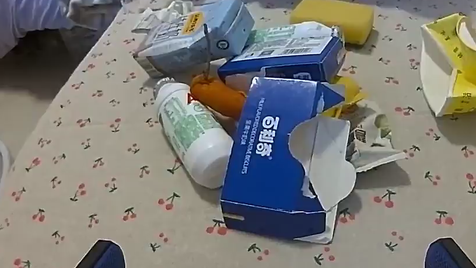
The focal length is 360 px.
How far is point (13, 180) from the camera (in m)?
0.268
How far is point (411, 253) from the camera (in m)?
0.206
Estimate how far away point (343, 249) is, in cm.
21.4
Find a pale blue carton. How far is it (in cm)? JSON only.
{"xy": [193, 37], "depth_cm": 30.6}
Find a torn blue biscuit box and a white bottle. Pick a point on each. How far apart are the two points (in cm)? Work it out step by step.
Torn blue biscuit box: pixel (279, 160), depth ~ 22.2 cm
White bottle: pixel (196, 135), depth ~ 24.7 cm
Gap across the image ~ 6.0 cm
Depth gap = 24.7 - 22.2 = 2.5 cm
Total distance = sqrt(gap across the image**2 + depth gap**2) = sqrt(6.0**2 + 2.5**2) = 6.5 cm
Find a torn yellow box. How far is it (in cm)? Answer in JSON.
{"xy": [464, 74], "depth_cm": 28.3}
